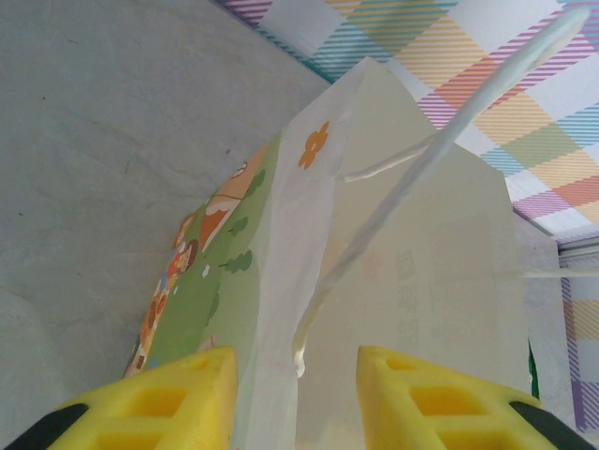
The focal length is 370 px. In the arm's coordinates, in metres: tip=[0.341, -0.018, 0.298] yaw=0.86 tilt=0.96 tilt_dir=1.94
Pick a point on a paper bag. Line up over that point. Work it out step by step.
Paper bag: at (433, 292)
Where the gripper would land: (112, 362)
Error right in the picture: about 0.146 m
Error up in the picture: about 0.042 m
Picture right, in the arm's axes = (cos(yaw), sin(yaw)) = (cos(0.86), sin(0.86)) = (0.652, 0.758)
Picture up, in the arm's axes = (-sin(yaw), cos(yaw)) = (-0.758, 0.652)
Move = error right * picture right + error up * picture up = 0.146 * (0.652, 0.758) + 0.042 * (-0.758, 0.652) = (0.063, 0.138) m
New position = tip + move = (0.341, -0.018) + (0.063, 0.138) = (0.404, 0.120) m
Length of the move = sqrt(0.063^2 + 0.138^2) = 0.152 m
Lined up already (within 0.02 m)? 0.152 >= 0.02, so no
